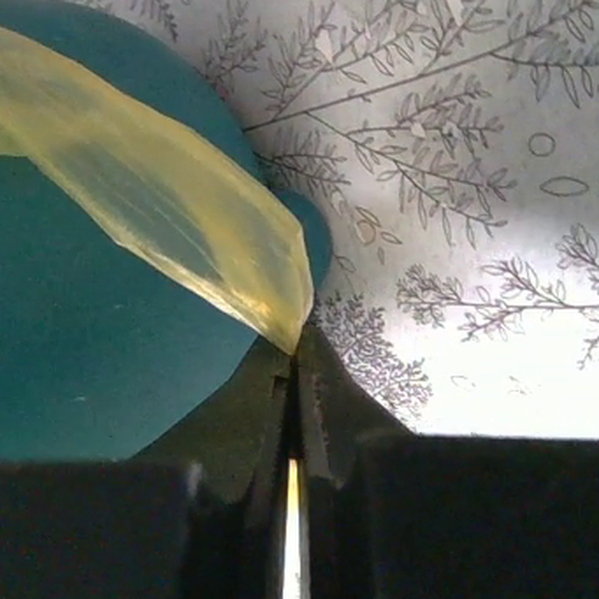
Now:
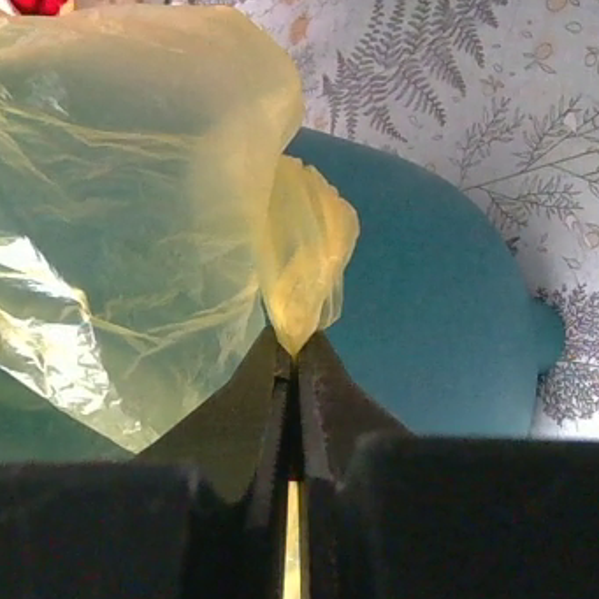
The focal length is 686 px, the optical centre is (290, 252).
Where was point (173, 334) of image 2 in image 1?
out of view
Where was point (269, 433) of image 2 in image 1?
on the gripper
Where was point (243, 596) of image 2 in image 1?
on the gripper
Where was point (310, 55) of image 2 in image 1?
out of view
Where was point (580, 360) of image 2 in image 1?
hidden
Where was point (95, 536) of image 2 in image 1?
on the gripper
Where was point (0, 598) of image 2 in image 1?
on the gripper
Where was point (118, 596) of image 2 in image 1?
on the gripper
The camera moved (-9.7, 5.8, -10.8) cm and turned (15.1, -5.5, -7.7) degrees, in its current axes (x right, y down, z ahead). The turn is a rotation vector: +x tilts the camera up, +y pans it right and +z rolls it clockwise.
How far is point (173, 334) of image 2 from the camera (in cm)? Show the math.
Match in image 1: out of view, so can't triangulate
Estimated depth ≈ 13.8 cm
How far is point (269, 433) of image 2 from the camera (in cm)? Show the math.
Match in image 1: it moves with the camera, so can't triangulate
Estimated depth ≈ 8.6 cm
